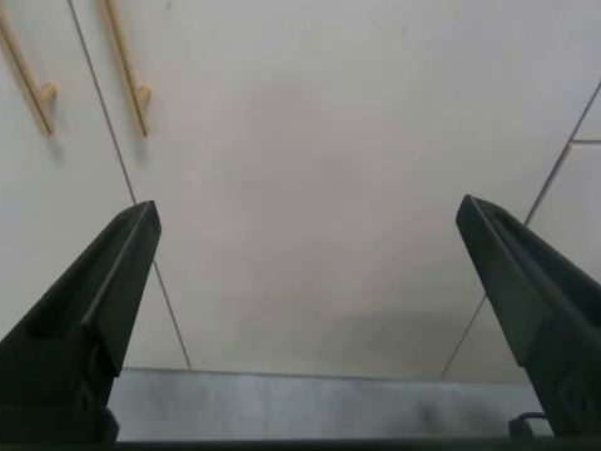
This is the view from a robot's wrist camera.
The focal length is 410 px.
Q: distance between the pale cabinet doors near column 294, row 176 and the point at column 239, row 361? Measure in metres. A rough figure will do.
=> 0.38 m
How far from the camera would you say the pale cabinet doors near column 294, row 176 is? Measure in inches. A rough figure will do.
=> 14 in
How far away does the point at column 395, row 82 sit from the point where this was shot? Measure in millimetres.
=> 302 mm
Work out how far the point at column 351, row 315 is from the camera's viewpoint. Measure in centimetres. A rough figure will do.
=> 53 cm
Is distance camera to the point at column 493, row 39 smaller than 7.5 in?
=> no
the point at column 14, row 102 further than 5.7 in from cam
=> yes
